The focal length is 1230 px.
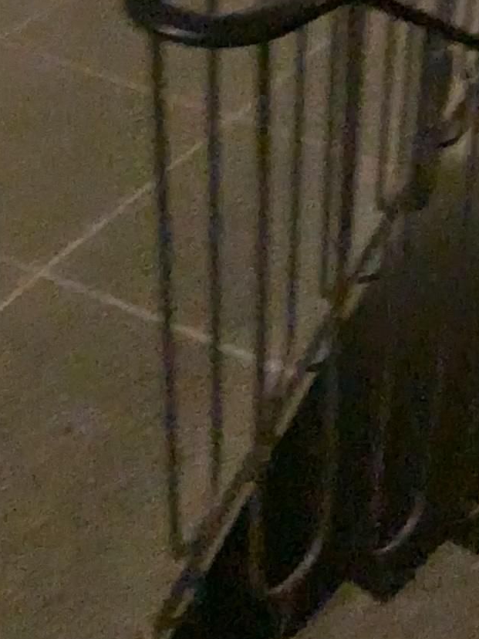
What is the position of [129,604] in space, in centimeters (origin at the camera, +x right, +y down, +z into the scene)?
(-14, 37, 169)

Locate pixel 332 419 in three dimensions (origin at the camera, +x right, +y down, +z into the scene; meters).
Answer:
(0.14, 0.15, 1.88)

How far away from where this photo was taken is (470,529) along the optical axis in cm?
205

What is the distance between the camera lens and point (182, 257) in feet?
7.41

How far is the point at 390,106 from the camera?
2173mm

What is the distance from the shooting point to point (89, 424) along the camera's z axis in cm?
197

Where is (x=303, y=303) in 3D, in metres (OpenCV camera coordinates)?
(0.12, -0.03, 2.25)

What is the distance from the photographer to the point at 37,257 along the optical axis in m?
2.28

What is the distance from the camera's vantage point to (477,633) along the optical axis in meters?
1.70

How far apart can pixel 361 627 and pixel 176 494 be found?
13.5 inches

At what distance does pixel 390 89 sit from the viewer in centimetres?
220

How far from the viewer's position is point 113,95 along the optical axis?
275cm

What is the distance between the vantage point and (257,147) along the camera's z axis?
7.09 feet
